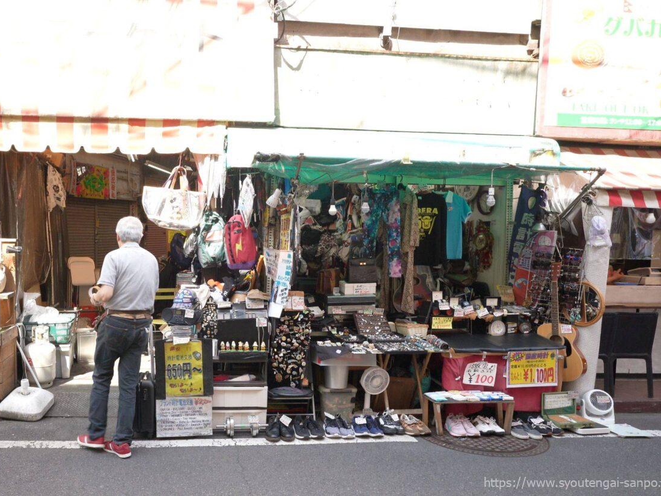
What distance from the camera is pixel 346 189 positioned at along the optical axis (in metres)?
7.67

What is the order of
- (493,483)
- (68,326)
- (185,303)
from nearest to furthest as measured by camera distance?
(493,483) → (185,303) → (68,326)

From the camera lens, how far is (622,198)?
22.4 feet

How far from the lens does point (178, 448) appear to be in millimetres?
5363

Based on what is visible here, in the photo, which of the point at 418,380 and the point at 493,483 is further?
the point at 418,380

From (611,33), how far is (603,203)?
7.73ft

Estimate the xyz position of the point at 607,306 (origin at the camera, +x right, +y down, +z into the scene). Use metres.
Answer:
(4.26, 0.91, 8.33)

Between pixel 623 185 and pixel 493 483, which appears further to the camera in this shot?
pixel 623 185

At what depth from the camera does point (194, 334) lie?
5797 mm

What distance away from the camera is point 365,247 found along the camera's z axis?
7.26m

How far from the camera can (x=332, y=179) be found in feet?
22.0

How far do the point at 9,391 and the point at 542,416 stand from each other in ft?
20.9

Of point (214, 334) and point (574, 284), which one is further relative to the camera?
point (574, 284)

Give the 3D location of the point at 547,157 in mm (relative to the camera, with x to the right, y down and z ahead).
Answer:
(2698, -1127, 6717)

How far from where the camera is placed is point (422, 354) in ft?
22.3

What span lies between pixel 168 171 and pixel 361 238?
4.31 meters

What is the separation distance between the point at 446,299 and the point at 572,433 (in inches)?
86.1

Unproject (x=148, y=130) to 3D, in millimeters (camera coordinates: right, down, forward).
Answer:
(-2155, -1396, 6347)

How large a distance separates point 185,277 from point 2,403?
2.37 metres

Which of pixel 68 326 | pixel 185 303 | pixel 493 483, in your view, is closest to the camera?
pixel 493 483

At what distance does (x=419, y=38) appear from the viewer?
7.20 m

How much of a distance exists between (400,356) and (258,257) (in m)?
2.27

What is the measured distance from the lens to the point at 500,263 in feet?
26.7
